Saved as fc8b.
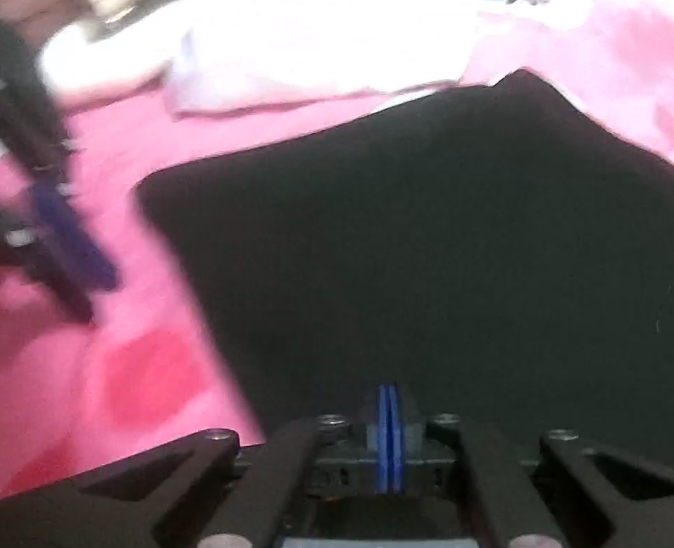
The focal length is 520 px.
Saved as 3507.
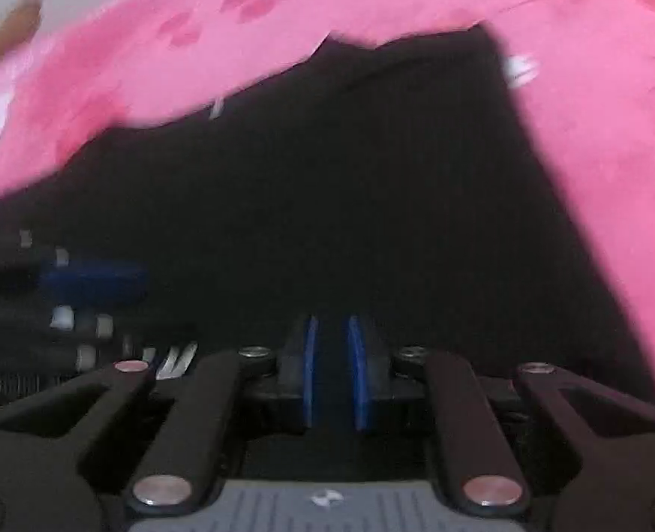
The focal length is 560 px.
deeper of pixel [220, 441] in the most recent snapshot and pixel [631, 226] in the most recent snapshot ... pixel [631, 226] in the most recent snapshot
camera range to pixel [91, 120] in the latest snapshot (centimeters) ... 44.4
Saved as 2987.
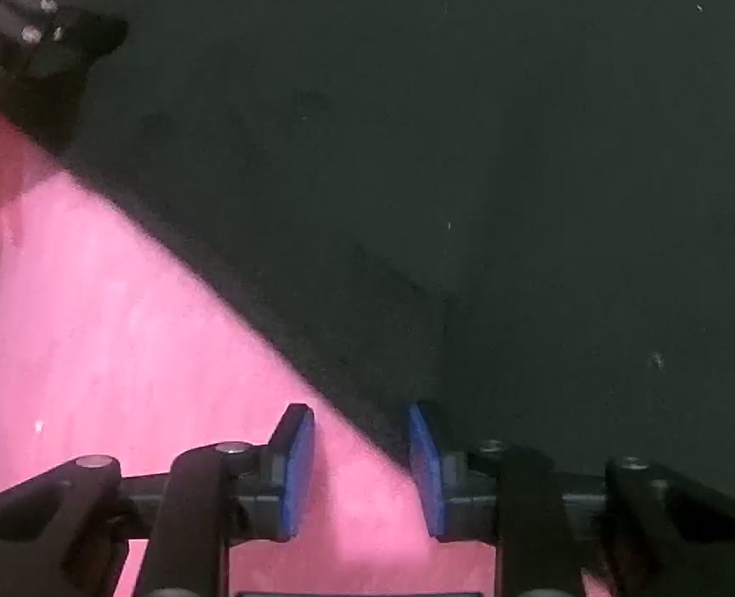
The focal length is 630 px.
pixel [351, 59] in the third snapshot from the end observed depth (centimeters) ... 33.2
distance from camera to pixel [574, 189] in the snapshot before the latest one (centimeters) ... 19.1
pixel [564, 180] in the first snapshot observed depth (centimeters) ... 25.9
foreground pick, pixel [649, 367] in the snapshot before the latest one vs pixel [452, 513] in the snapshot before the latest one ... pixel [452, 513] in the snapshot before the latest one
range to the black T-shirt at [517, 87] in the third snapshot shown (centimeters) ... 17.2
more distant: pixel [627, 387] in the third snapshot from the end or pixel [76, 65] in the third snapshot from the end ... pixel [76, 65] in the third snapshot from the end
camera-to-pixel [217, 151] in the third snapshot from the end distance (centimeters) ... 28.6
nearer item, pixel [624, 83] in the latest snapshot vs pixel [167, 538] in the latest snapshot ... pixel [167, 538] in the latest snapshot
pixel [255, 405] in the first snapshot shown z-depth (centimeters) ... 17.4
